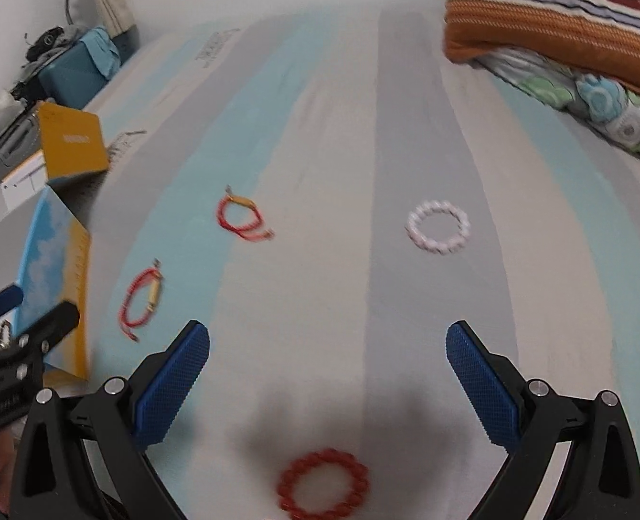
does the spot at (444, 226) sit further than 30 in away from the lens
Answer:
nope
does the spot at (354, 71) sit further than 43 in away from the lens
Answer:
nope
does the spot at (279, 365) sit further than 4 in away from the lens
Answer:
yep
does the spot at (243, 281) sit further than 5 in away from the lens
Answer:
yep
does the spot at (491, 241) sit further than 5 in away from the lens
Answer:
yep
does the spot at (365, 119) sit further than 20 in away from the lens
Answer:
nope
